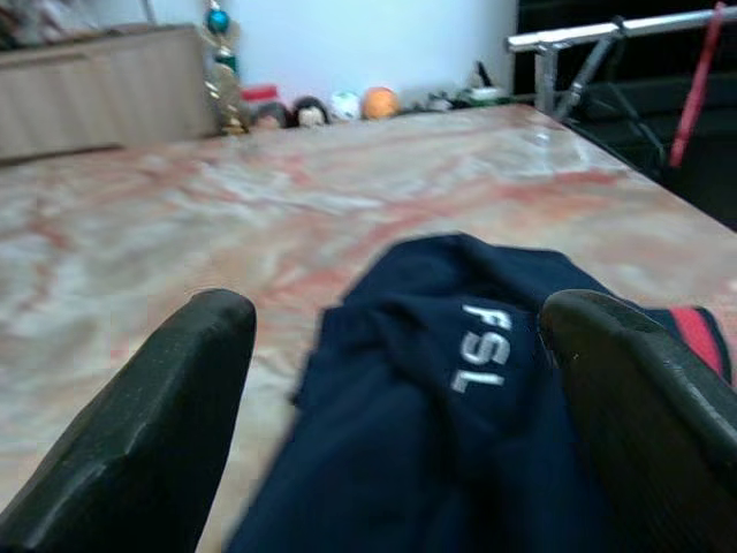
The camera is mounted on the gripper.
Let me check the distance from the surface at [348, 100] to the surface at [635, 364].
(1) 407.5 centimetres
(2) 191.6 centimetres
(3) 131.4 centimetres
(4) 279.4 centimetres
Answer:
(3) 131.4 centimetres
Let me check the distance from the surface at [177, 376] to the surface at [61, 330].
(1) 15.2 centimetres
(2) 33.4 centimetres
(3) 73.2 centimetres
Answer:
(2) 33.4 centimetres
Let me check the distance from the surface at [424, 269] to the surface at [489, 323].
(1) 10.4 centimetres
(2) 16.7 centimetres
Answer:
(1) 10.4 centimetres
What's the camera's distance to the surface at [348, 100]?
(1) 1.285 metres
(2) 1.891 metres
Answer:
(1) 1.285 metres
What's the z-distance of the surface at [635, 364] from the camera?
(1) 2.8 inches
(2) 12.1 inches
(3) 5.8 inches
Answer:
(1) 2.8 inches
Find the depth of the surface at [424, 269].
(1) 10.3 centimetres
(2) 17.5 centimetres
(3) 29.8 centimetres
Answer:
(3) 29.8 centimetres
